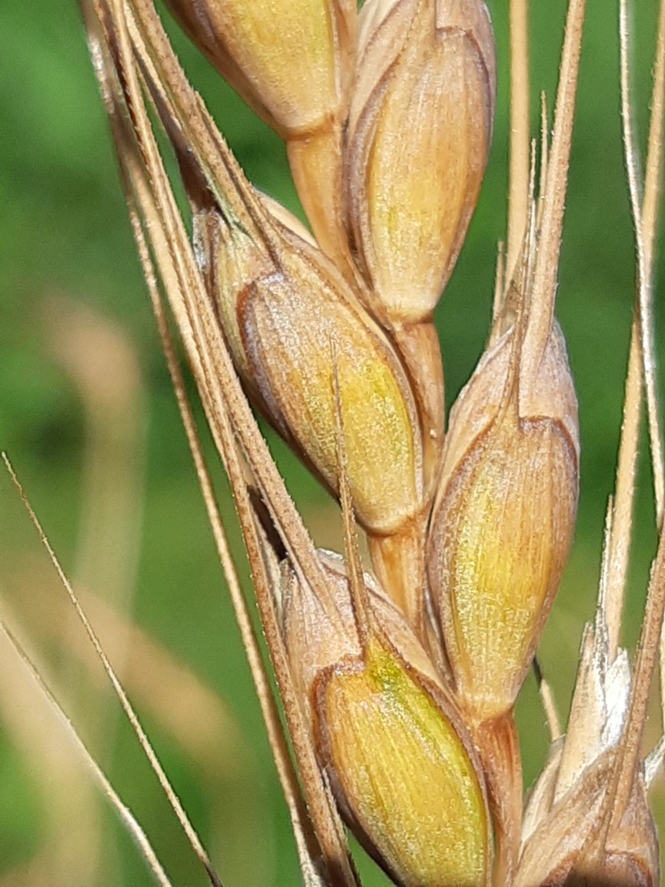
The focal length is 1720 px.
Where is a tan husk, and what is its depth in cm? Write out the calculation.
Location: (502, 520)
Opposite edges: (479, 717), (519, 324)
Size in the image = sqrt((519 - 479)^2 + (717 - 324)^2) = 395 px
Actual size ≈ 1.1 cm
Depth = focal length * actual size / size in the image = 1720 * 1.1 / 395 = 4.8 cm
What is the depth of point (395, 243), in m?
0.050
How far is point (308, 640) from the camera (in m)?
0.048
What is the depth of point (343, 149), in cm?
5.0
